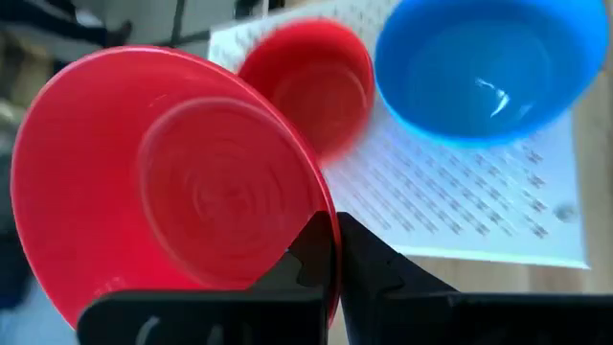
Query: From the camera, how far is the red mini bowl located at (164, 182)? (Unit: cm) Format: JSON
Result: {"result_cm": 14.9}
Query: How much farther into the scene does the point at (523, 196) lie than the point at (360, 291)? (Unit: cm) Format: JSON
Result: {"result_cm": 12.6}
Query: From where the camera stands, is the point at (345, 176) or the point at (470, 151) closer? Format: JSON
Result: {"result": "point at (470, 151)"}
